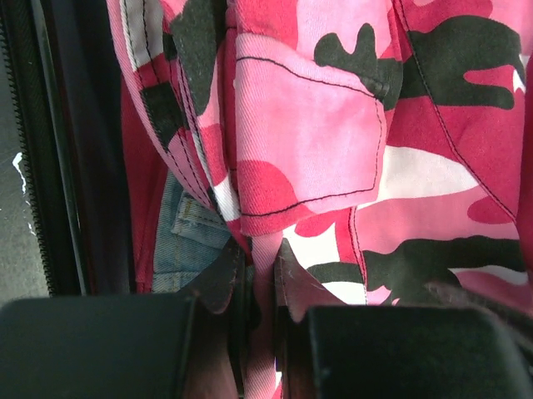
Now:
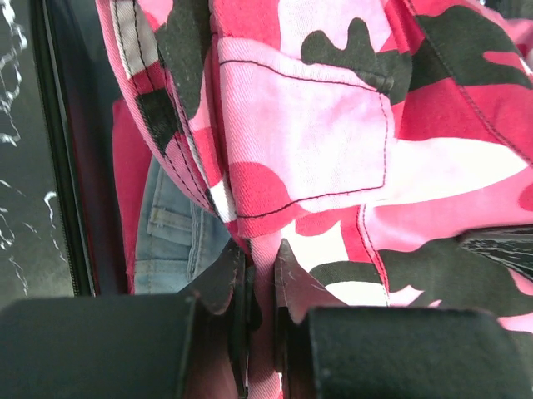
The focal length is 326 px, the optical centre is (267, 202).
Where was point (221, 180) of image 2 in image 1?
moved
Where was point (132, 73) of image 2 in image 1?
moved
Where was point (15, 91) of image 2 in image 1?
out of view
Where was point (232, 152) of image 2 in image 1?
moved
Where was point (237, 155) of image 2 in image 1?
moved
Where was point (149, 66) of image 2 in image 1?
moved
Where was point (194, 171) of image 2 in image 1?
moved
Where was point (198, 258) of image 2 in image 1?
hidden
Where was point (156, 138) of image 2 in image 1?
moved
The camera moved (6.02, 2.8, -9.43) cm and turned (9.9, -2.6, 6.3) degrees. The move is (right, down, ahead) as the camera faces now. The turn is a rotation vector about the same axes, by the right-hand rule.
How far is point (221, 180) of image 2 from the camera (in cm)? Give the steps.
In image 1: it moved, so can't triangulate
Depth by eye ≈ 11.0 cm
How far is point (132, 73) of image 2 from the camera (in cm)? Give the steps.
In image 1: it moved, so can't triangulate
Depth by eye ≈ 10.7 cm
